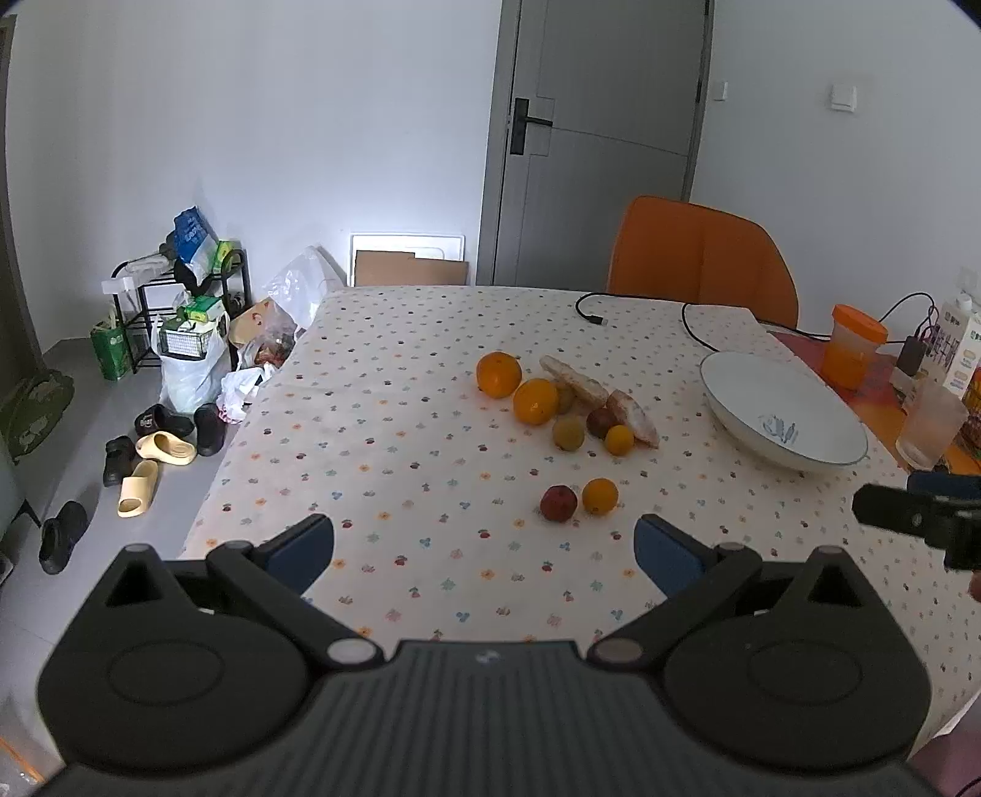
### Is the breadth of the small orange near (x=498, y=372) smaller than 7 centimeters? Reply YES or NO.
YES.

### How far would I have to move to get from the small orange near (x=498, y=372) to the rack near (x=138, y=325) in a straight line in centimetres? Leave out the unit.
211.3

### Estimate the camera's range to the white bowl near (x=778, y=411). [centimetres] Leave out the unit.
44.7

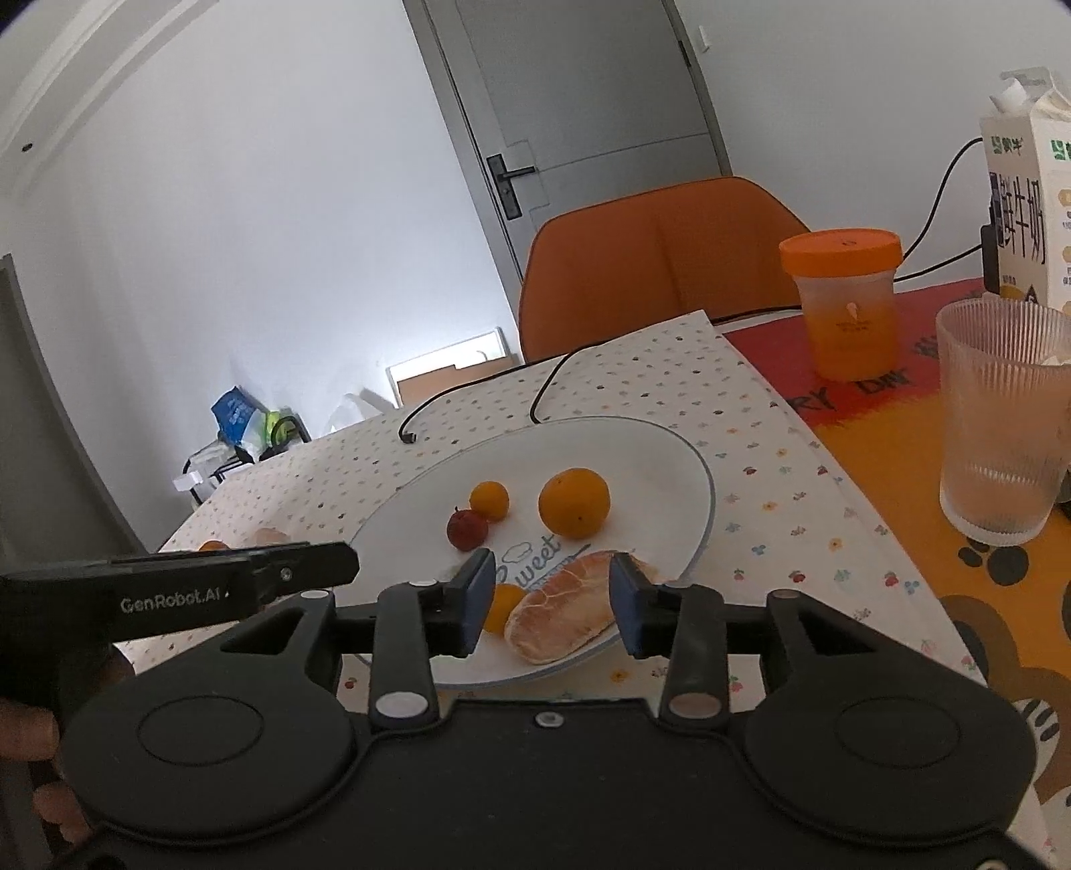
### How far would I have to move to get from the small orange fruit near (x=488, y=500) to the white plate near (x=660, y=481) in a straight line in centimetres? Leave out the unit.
10.7

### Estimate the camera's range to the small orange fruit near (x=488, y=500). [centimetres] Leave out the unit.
30.8

